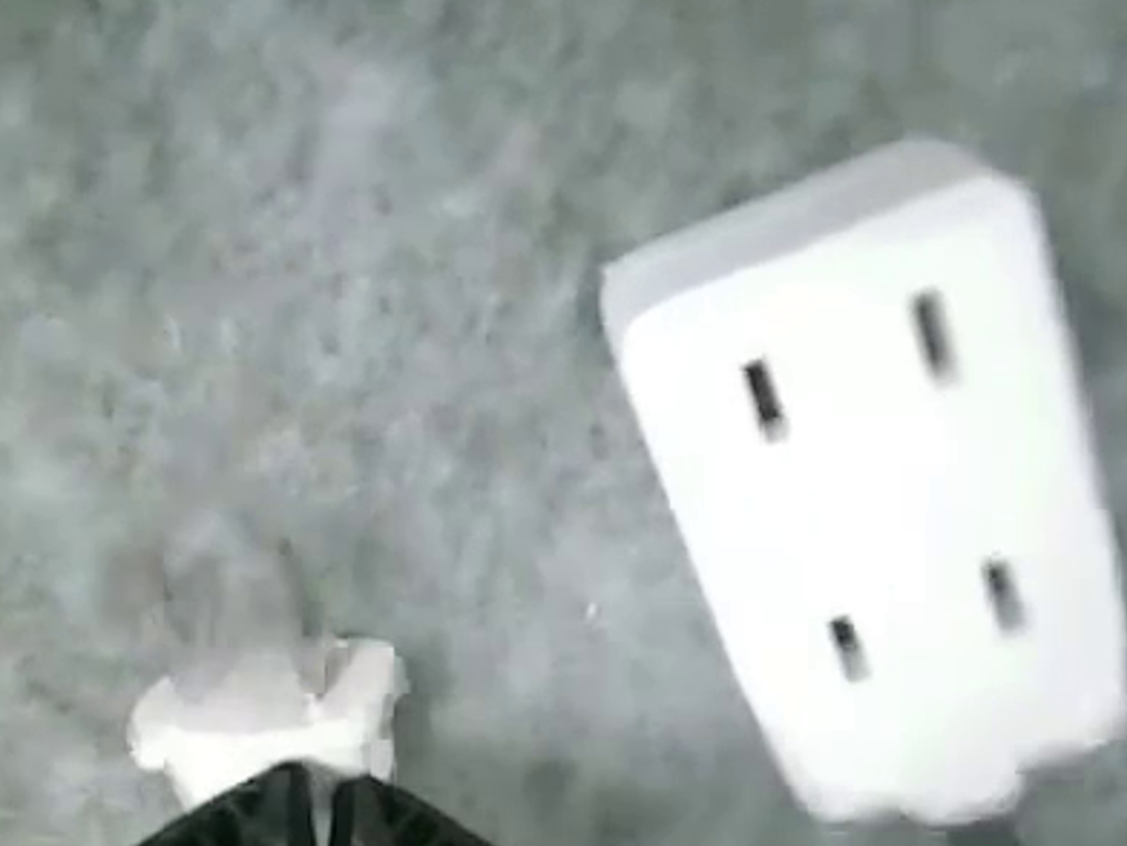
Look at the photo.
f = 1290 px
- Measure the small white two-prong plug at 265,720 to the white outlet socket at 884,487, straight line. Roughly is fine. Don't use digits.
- six centimetres
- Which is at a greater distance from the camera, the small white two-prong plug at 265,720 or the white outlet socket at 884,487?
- the small white two-prong plug
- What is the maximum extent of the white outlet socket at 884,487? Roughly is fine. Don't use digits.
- five centimetres
